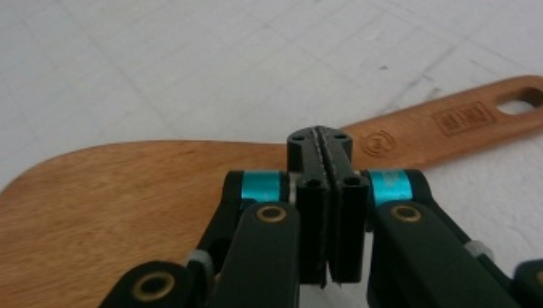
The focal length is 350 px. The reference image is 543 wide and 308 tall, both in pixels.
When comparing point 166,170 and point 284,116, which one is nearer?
point 166,170

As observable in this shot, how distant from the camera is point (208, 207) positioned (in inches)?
4.09

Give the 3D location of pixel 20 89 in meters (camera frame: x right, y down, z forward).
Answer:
(-0.125, -0.032, 0.175)

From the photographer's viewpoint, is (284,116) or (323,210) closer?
(323,210)

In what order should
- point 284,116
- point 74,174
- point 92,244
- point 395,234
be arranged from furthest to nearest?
point 284,116 > point 74,174 > point 92,244 > point 395,234

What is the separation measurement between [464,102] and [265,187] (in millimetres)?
96

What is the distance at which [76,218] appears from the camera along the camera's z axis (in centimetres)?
10.8

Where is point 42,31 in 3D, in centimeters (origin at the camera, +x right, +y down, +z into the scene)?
(-13.0, -7.0, 20.0)

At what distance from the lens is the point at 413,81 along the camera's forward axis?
0.15 m

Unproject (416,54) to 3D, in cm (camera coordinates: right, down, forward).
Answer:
(6.5, -4.5, 15.4)

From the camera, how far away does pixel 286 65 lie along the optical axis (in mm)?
160

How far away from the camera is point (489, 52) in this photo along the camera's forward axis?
149 mm

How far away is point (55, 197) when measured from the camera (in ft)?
0.38

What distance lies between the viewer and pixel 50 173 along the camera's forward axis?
130 millimetres

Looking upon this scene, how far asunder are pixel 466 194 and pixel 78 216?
0.12 meters

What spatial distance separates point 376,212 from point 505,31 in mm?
140

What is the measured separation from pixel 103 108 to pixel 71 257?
8.0 cm

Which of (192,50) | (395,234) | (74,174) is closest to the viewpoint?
(395,234)

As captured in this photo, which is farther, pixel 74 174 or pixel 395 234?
pixel 74 174

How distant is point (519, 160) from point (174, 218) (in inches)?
4.65

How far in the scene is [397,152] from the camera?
0.11m

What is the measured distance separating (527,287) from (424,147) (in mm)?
68

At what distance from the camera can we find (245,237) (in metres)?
0.06
